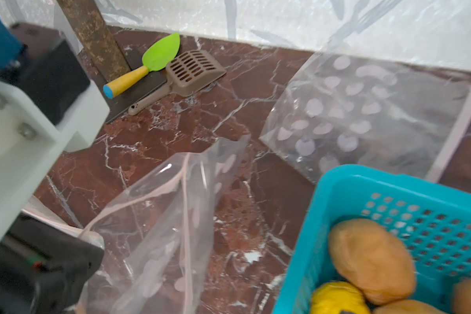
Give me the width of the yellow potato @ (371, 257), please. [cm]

about 5.9 centimetres

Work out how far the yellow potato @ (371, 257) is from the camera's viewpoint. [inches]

about 10.0 inches

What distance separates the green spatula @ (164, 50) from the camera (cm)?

about 55.7 centimetres

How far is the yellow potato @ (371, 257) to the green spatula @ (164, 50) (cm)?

about 50.0 centimetres

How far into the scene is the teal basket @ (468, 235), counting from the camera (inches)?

about 9.4 inches

